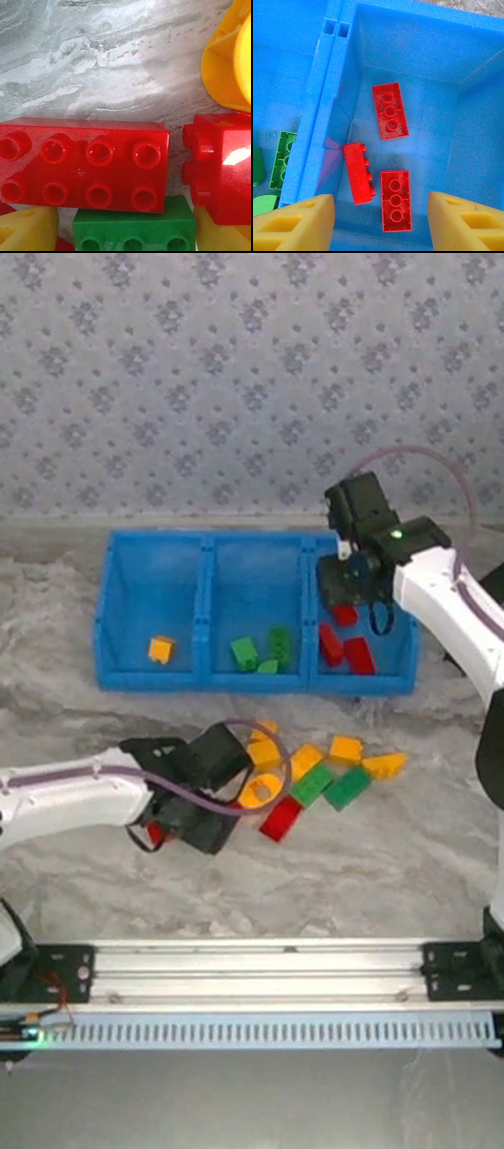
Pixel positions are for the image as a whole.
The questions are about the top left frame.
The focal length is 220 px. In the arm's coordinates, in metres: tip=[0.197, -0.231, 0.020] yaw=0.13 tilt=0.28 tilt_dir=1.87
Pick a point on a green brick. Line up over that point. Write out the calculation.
Green brick: at (133, 237)
Where the gripper would land: (124, 214)
Offset right in the picture: about 0.004 m
Offset up in the picture: about -0.001 m
Picture right, in the arm's axes = (cos(yaw), sin(yaw)) = (cos(0.13), sin(0.13)) = (0.992, 0.130)
Picture up, in the arm's axes = (-sin(yaw), cos(yaw)) = (-0.130, 0.992)
Move = offset right * picture right + offset up * picture up = 0.004 * (0.992, 0.130) + (-0.001) * (-0.130, 0.992) = (0.004, 0.000) m
Target = tip + move = (0.197, -0.231) + (0.004, 0.000) = (0.201, -0.231) m
Distance to move = sqrt(0.004^2 + 0.000^2) = 0.004 m
Already lined up (within 0.02 m)? 0.004 < 0.02, so yes
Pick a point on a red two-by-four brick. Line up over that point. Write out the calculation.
Red two-by-four brick: at (80, 165)
Where the gripper would land: (124, 214)
Offset right in the picture: about -0.016 m
Offset up in the picture: about 0.025 m
Picture right, in the arm's axes = (cos(yaw), sin(yaw)) = (cos(0.13), sin(0.13)) = (0.992, 0.130)
Picture up, in the arm's axes = (-sin(yaw), cos(yaw)) = (-0.130, 0.992)
Move = offset right * picture right + offset up * picture up = -0.016 * (0.992, 0.130) + 0.025 * (-0.130, 0.992) = (-0.019, 0.023) m
Target = tip + move = (0.197, -0.231) + (-0.019, 0.023) = (0.178, -0.208) m
Distance to move = sqrt((-0.019)^2 + 0.023^2) = 0.030 m
Already lined up (within 0.02 m)? 0.030 >= 0.02, so no
